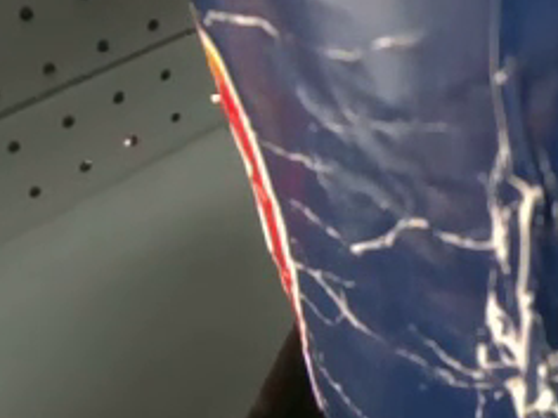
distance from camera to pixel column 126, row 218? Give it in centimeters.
38.6 centimeters
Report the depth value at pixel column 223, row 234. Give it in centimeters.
37.3 centimeters
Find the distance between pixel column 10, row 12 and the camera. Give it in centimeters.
33.2 centimeters
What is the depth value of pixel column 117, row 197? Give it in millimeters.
397 millimeters
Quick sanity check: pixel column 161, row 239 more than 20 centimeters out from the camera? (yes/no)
yes
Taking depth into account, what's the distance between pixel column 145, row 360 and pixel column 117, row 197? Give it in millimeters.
103 millimeters
